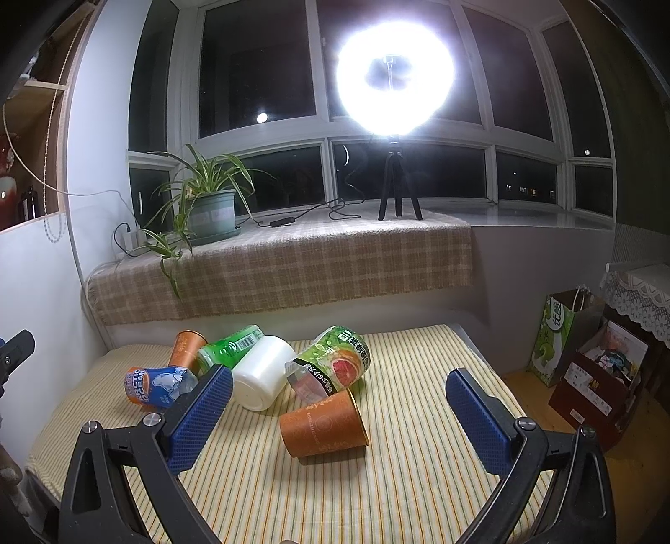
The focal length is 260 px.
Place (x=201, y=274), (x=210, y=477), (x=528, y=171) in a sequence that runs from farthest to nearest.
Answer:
(x=528, y=171)
(x=201, y=274)
(x=210, y=477)

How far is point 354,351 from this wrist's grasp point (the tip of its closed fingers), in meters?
0.210

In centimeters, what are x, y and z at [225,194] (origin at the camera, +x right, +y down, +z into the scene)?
(-26.6, -23.0, 54.7)

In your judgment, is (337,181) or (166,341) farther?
(337,181)

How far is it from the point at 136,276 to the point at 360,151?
3.504ft

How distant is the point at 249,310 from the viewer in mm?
488

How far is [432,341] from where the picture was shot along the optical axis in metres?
0.441

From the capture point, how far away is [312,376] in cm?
29.4

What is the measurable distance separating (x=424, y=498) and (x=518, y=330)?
57.6cm

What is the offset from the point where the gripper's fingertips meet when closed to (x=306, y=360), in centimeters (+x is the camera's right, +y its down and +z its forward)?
(-3.8, 5.0, 18.0)

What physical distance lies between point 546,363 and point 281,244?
0.764 metres

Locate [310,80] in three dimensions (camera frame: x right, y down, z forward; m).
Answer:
(-0.125, -1.005, 0.927)

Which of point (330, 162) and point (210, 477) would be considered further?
point (330, 162)

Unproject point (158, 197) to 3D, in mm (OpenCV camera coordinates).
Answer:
(-812, -426, 919)

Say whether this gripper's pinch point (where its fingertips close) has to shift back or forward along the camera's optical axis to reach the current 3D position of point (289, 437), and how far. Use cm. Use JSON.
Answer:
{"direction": "forward", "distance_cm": 10.3}

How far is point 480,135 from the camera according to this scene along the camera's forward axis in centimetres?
105.6

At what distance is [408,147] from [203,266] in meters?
1.122

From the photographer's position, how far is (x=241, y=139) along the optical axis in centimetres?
99.8

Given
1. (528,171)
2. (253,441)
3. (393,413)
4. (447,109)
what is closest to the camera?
(253,441)

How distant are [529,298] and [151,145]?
1.601m

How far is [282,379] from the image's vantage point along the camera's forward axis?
0.332 meters

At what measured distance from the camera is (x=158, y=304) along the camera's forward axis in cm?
47.1

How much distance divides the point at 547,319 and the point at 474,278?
1.017ft

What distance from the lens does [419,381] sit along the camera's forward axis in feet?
1.157

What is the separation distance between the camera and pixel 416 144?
1.107m

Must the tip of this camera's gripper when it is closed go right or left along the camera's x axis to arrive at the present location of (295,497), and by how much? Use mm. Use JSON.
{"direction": "left", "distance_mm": 44}
